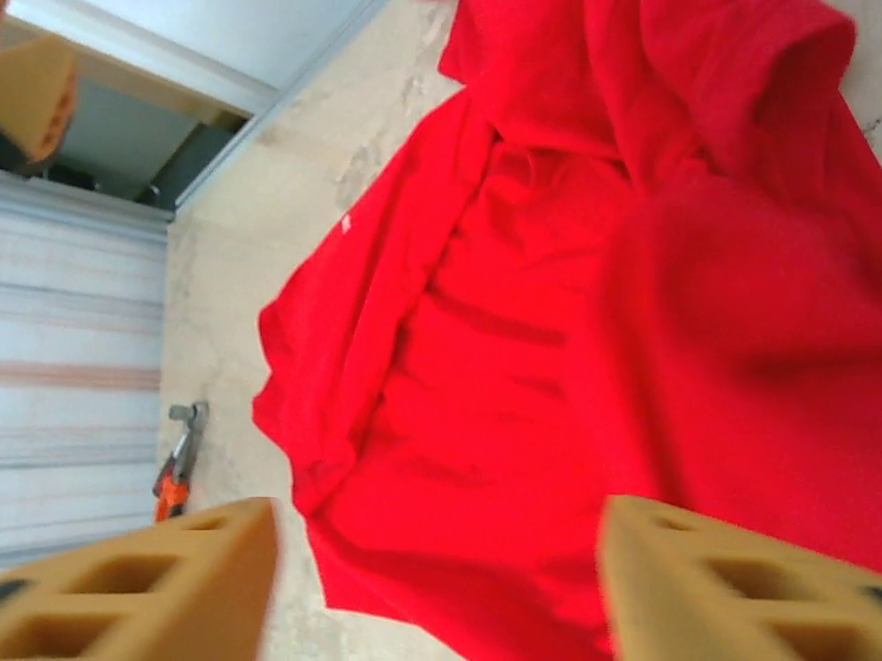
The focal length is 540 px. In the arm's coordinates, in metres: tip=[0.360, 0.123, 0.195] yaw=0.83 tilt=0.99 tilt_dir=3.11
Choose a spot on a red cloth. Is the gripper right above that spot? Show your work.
Red cloth: at (443, 406)
Where the gripper would land: (749, 482)
Gap right in the picture ≈ -0.169 m
Gap up in the picture ≈ 0.038 m
Picture right, in the arm's axes = (cos(yaw), sin(yaw)) = (cos(0.83), sin(0.83)) = (0.675, 0.738)
Picture up, in the arm's axes = (-sin(yaw), cos(yaw)) = (-0.738, 0.675)
Move = gap right · picture right + gap up · picture up = -0.169 · (0.675, 0.738) + 0.038 · (-0.738, 0.675) = (-0.142, -0.099) m
New position = tip + move = (0.360, 0.123) + (-0.142, -0.099) = (0.218, 0.024) m
Length of the move = √((-0.142)² + (-0.099)²) = 0.173 m
Lined up (within 0.02 m)? 0.173 ≥ 0.02, so no
